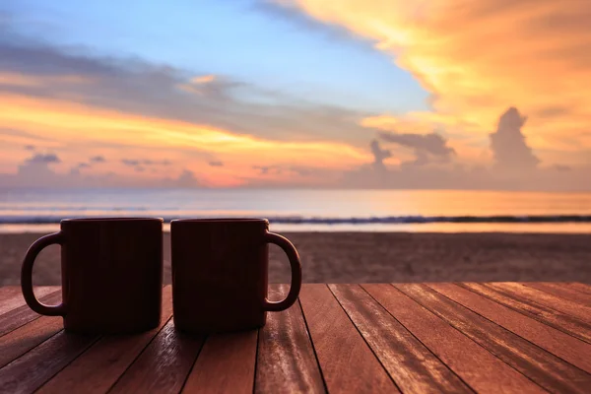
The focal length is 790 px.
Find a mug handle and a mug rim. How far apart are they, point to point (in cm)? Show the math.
Mug handle: at (29, 276), depth ≈ 64.3 cm
Mug rim: at (111, 219), depth ≈ 65.7 cm
Offset across the image ≈ 7.9 cm
Depth offset = 65.7 - 64.3 = 1.4 cm
Total distance = √(offset across the image² + depth offset²) = √(7.9² + 1.4²) = 8.0 cm
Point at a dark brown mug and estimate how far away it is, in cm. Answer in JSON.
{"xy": [104, 274], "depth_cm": 64.7}
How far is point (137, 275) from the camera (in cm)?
65.6
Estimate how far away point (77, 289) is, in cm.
65.0
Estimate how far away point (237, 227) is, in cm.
65.4
